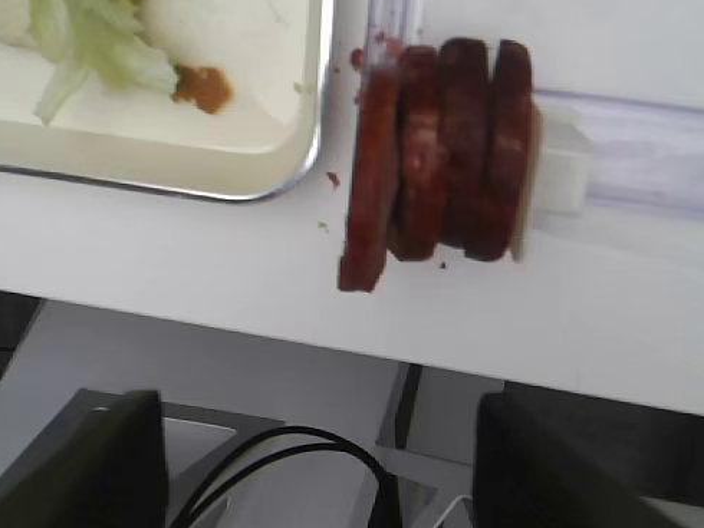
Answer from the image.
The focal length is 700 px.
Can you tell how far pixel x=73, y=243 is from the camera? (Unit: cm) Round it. 27 centimetres
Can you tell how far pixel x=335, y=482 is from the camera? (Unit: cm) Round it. 46 centimetres
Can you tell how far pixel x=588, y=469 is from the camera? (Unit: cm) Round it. 9 centimetres
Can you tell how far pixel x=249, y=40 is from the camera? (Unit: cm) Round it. 23 centimetres
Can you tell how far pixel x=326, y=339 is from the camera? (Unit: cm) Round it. 27 centimetres
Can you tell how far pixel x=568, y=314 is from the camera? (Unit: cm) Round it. 25 centimetres
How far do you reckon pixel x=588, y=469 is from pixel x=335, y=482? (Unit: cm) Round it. 39 centimetres
